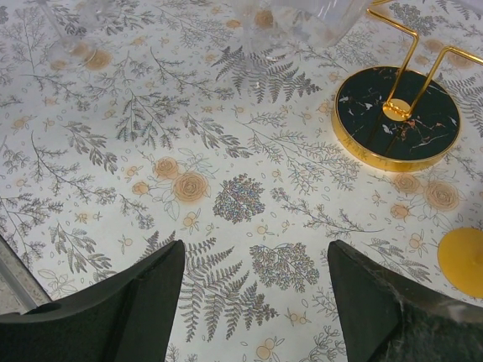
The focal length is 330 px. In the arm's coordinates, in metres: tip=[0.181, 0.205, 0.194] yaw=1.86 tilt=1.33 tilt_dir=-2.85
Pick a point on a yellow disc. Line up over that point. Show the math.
Yellow disc: at (475, 262)
Where the gripper would land: (262, 310)
Offset right in the picture ≈ 0.221 m
Offset up in the picture ≈ 0.048 m
Picture right, in the arm's axes = (cos(yaw), sin(yaw)) = (cos(1.86), sin(1.86)) = (-0.285, 0.958)
Picture up, in the arm's axes = (-sin(yaw), cos(yaw)) = (-0.958, -0.285)
Move = offset right × picture right + offset up × picture up = 0.221 × (-0.285, 0.958) + 0.048 × (-0.958, -0.285) = (-0.109, 0.198) m
New position = tip + move = (0.181, 0.205) + (-0.109, 0.198) = (0.072, 0.403) m
Length of the move = √((-0.109)² + 0.198²) = 0.226 m
Lined up before the move (within 0.02 m)? 0.226 ≥ 0.02, so no
